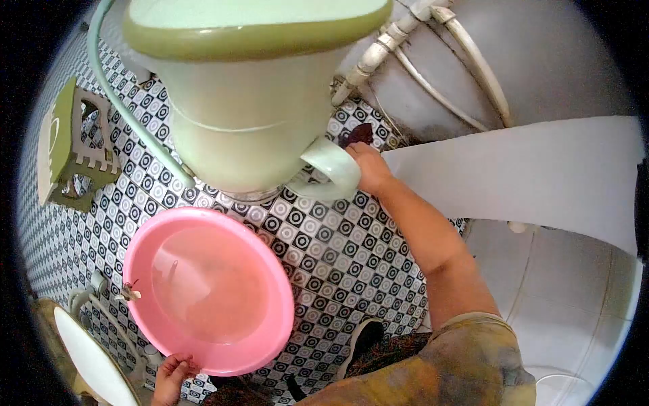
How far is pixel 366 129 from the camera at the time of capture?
0.46m

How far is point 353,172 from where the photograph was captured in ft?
0.52

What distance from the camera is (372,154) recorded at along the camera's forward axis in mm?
385

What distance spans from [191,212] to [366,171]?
1.039 ft

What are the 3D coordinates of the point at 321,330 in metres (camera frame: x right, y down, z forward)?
(-0.035, 0.299, 0.461)

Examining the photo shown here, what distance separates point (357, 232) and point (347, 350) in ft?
1.12

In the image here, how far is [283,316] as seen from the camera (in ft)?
1.11

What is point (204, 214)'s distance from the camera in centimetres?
28.4

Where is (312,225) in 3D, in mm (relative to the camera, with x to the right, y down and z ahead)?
(-49, 30, 448)

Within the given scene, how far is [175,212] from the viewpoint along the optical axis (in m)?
0.29

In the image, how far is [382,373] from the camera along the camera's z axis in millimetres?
176

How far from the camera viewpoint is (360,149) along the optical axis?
0.40m

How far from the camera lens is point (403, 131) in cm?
52.7

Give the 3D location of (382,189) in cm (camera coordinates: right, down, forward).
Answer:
(8.1, -3.7, 35.3)
